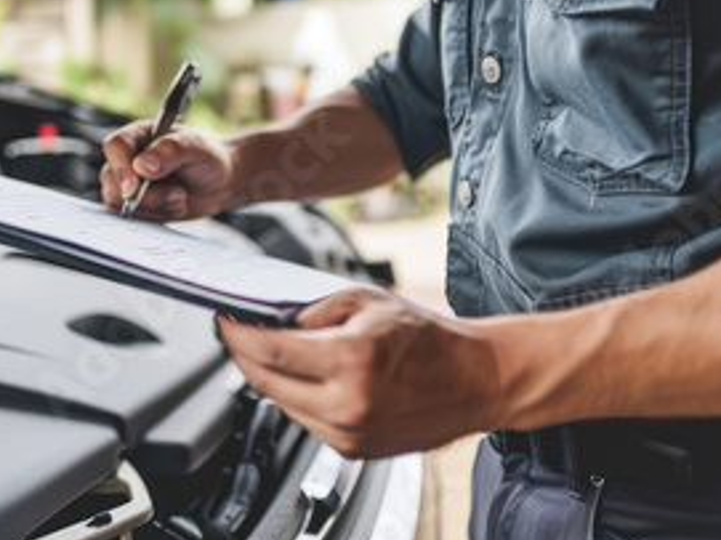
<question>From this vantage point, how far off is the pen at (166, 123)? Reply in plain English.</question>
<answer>The pen at (166, 123) is at a depth of 84.3 centimeters.</answer>
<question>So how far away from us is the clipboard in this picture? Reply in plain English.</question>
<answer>The depth of the clipboard is 64.6 centimeters.</answer>
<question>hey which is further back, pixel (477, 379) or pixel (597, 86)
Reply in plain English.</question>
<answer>Between pixel (477, 379) and pixel (597, 86), the more distant from the lens is pixel (597, 86).</answer>
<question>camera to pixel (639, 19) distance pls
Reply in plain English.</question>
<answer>Pixel (639, 19) lies at roughly 62.6 centimeters from the camera.</answer>
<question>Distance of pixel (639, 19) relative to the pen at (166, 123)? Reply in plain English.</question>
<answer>A straight line from the pen at (166, 123) to pixel (639, 19) would be 33.5 centimeters long.</answer>
